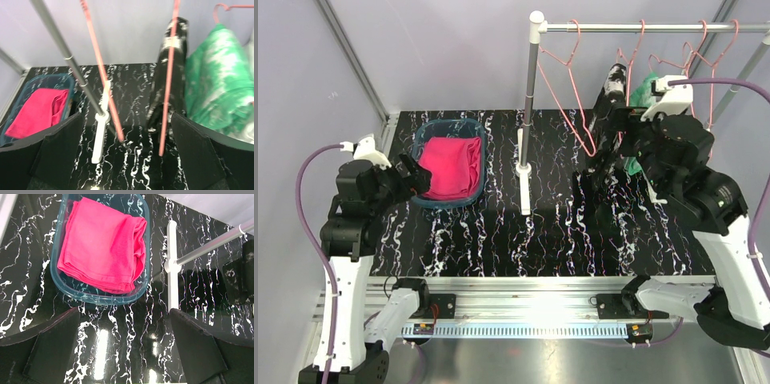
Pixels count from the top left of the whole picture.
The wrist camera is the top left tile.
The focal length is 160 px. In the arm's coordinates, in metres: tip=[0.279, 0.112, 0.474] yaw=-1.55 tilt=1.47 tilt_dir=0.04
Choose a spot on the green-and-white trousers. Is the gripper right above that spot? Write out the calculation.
Green-and-white trousers: pixel (218, 79)
Spot straight below the gripper: (151, 177)
Offset right in the picture: about 0.168 m
Offset up in the picture: about 0.142 m
Picture right, in the arm's axes = (cos(yaw), sin(yaw)) = (cos(-1.55), sin(-1.55)) = (0.021, -1.000)
Picture up, in the arm's axes = (-sin(yaw), cos(yaw)) = (1.000, 0.021)
Move = offset right * picture right + offset up * picture up = 0.168 * (0.021, -1.000) + 0.142 * (1.000, 0.021) = (0.146, -0.165) m
New position = tip + move = (0.279, 0.112) + (0.146, -0.165) = (0.425, -0.053) m
Distance to move = sqrt(0.146^2 + (-0.165)^2) = 0.220 m
Lined up (within 0.02 m)? 0.220 >= 0.02, so no
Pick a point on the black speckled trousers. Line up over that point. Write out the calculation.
Black speckled trousers: pixel (174, 67)
Spot straight below the gripper: (151, 177)
Offset right in the picture: about 0.082 m
Offset up in the picture: about 0.168 m
Picture right, in the arm's axes = (cos(yaw), sin(yaw)) = (cos(-1.55), sin(-1.55)) = (0.021, -1.000)
Picture up, in the arm's axes = (-sin(yaw), cos(yaw)) = (1.000, 0.021)
Move = offset right * picture right + offset up * picture up = 0.082 * (0.021, -1.000) + 0.168 * (1.000, 0.021) = (0.170, -0.078) m
New position = tip + move = (0.279, 0.112) + (0.170, -0.078) = (0.449, 0.034) m
Distance to move = sqrt(0.170^2 + (-0.078)^2) = 0.187 m
Lined up already (within 0.02 m)? 0.187 >= 0.02, so no
